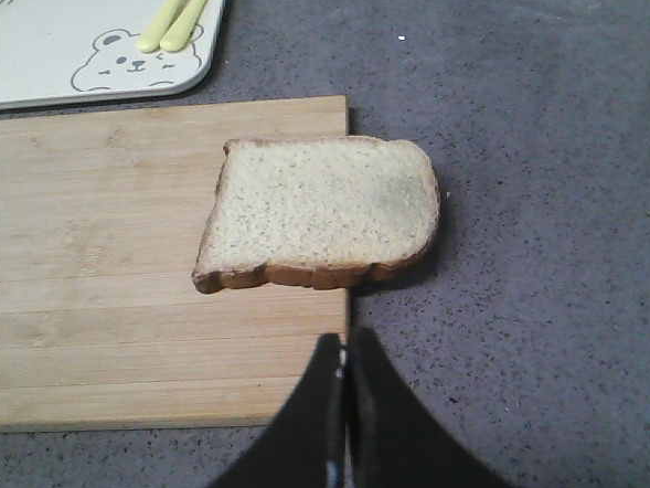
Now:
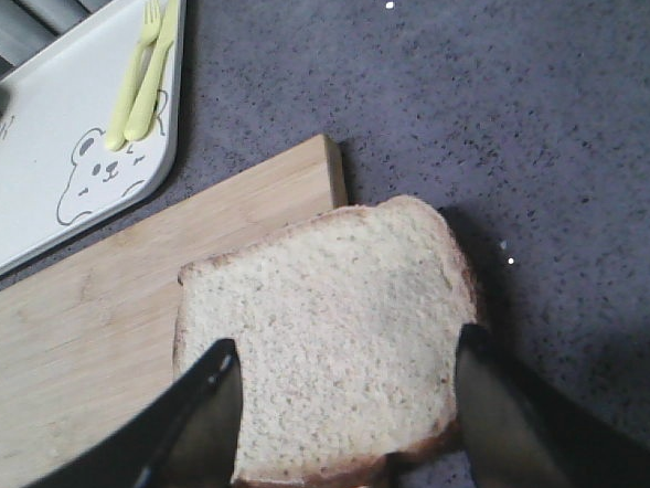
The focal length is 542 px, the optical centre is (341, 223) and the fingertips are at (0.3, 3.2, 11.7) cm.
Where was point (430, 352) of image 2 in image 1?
[408, 221]
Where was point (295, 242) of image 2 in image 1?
[325, 146]
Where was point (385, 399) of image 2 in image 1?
[375, 238]
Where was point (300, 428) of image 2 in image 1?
[315, 244]
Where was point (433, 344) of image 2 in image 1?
[410, 217]
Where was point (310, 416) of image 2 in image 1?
[323, 239]
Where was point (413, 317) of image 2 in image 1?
[400, 203]
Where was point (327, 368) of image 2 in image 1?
[339, 217]
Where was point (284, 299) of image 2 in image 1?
[312, 176]
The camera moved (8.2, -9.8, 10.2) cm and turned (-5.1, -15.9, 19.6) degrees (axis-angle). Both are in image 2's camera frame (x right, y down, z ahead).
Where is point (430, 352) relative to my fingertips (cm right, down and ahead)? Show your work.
Match in image 1: (408, 221)
Lens distortion: small
Corrected for the turn = (408, 221) rotated by (5.1, 15.9, -19.6) degrees = (555, 120)
Parallax in y = 120 − 352 = -232 px
Pixels from centre = 120 − 223 = -103 px
Depth = (focal length × move down − pixels from centre × move ahead) ÷ parallax = (542 × (-9.8) − (-103) × 10.2) ÷ (-232) = (-5311.6 − (-1050.6)) ÷ (-232) = -4261 ÷ (-232) = 18.4 cm
Right of the camera = (x − centre x) × depth ÷ focal length = (430 − 341) × 18.4 ÷ 542 = 3.0 cm
Down from the camera = (y − centre y) × depth ÷ focal length = (352 − 223) × 18.4 ÷ 542 = 4.4 cm
From the fingertips = (right, down, depth) − fingertips = (3.0, 4.4, 18.4) − (0.3, 3.2, 11.7) = (2.7, 1.2, 6.7) cm
Would closing now pinch that exact spot? no
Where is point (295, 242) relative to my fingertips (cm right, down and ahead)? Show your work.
Match in image 1: (325, 146)
Lens distortion: small
Corrected for the turn = (325, 146) rotated by (5.1, 15.9, -19.6) degrees = (441, 78)
Parallax in y = 78 − 242 = -164 px
Pixels from centre = 78 − 223 = -145 px
Depth = (focal length × move down − pixels from centre × move ahead) ÷ parallax = (542 × (-9.8) − (-145) × 10.2) ÷ (-164) = (-5311.6 − (-1479)) ÷ (-164) = -3832.6 ÷ (-164) = 23.4 cm
Right of the camera = (x − centre x) × depth ÷ focal length = (295 − 341) × 23.4 ÷ 542 = -2.0 cm
Down from the camera = (y − centre y) × depth ÷ focal length = (242 − 223) × 23.4 ÷ 542 = 0.8 cm
From the fingertips = (right, down, depth) − fingertips = (-2.0, 0.8, 23.4) − (0.3, 3.2, 11.7) = (-2.3, -2.4, 11.7) cm
Would closing now pinch that exact spot? no
